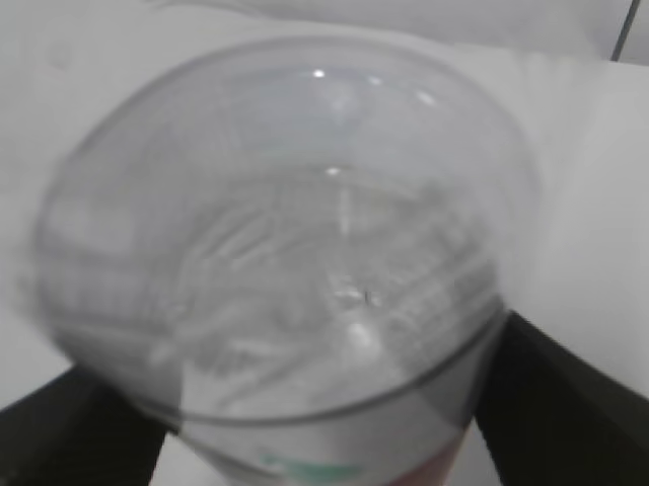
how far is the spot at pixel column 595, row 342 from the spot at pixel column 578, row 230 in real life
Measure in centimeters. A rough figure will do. Roughly 5 cm in a straight line.
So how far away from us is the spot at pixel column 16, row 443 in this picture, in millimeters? Somewhere near 66 mm.
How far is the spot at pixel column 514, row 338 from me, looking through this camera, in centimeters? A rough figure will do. Roughly 9 cm from the viewpoint.
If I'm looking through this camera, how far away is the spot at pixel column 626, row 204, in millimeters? It's about 213 mm away.
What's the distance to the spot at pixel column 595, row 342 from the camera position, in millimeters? It's roughly 177 mm from the lens.
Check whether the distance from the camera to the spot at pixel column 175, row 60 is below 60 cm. Yes
